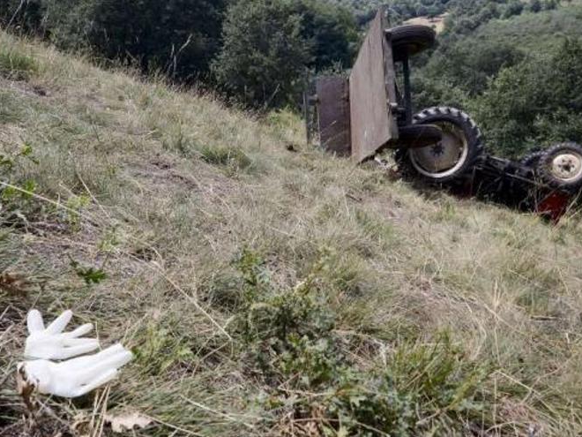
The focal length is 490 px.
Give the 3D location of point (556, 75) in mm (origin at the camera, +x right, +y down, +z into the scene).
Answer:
(13465, -7247, 25364)

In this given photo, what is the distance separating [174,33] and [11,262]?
28.8 metres

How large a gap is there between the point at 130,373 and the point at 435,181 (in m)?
5.10

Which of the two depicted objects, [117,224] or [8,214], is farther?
[117,224]

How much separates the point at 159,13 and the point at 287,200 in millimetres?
27121

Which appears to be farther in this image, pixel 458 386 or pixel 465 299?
pixel 465 299

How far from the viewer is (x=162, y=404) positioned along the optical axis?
47.0 inches

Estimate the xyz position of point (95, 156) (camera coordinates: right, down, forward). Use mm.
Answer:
(-1164, -367, 2872)

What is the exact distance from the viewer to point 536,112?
2531cm

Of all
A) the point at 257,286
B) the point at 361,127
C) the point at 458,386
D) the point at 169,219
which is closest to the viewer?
the point at 458,386

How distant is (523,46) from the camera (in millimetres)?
55725

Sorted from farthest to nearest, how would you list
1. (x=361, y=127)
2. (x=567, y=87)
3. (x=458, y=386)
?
(x=567, y=87) > (x=361, y=127) > (x=458, y=386)

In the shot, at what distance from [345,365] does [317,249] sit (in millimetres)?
861

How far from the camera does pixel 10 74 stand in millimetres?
4263

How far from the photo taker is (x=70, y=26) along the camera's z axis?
2018 centimetres

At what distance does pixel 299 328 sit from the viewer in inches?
65.3

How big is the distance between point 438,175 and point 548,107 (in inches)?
895

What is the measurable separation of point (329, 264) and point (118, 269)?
0.86 m

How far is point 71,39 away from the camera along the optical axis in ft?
44.8

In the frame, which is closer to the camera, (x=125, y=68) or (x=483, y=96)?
(x=125, y=68)

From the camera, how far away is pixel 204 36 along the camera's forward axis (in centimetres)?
2854

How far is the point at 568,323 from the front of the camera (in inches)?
93.0

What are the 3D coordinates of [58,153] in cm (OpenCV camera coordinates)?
(-123, -34, 254)
